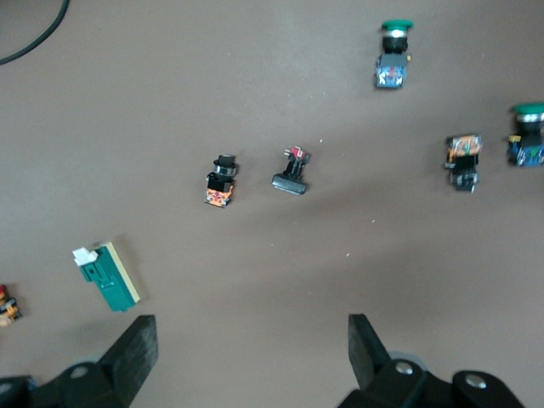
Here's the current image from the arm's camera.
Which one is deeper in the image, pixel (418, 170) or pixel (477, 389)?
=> Pixel (418, 170)
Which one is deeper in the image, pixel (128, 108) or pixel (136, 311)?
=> Pixel (136, 311)
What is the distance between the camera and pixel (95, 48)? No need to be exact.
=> 49 cm
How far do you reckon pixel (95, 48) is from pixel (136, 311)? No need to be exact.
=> 46 cm
